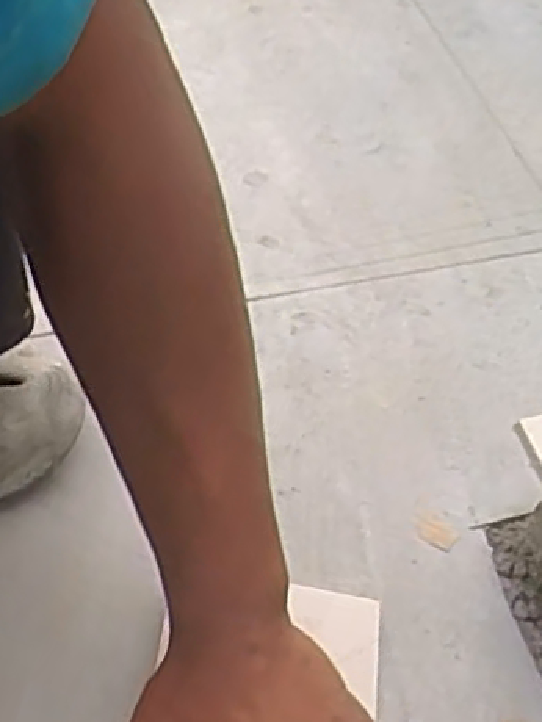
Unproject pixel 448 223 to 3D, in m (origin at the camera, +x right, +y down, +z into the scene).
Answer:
(0.132, -0.101, 0.669)

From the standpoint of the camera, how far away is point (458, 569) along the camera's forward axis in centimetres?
50.1

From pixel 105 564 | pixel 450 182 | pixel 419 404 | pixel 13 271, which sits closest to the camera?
pixel 13 271

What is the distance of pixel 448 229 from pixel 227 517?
402mm

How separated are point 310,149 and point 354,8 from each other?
20.8 cm

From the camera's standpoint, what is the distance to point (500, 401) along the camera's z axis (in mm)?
583

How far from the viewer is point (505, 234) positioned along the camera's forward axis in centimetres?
67.6

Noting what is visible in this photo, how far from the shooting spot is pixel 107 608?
0.460 m

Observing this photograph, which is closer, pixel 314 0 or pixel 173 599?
pixel 173 599

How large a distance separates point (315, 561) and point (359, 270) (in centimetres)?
23.3

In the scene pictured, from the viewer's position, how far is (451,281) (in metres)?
0.641

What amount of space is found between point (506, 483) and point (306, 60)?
1.423 feet

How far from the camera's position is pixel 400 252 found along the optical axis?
653mm

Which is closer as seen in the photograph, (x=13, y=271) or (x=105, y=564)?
(x=13, y=271)

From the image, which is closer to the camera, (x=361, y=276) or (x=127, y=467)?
(x=127, y=467)

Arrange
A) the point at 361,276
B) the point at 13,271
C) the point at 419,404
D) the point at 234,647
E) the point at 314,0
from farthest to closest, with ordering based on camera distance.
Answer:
the point at 314,0 > the point at 361,276 > the point at 419,404 > the point at 13,271 > the point at 234,647

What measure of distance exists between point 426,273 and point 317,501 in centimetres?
20.9

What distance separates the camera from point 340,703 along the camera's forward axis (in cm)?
37.1

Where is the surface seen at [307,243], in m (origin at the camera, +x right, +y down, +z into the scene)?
(0.027, -0.084, 0.655)

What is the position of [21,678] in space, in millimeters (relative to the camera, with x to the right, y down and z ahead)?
(-129, 164, 437)

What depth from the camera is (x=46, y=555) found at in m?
0.478

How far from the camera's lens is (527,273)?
25.77 inches

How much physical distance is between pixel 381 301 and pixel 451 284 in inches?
2.24
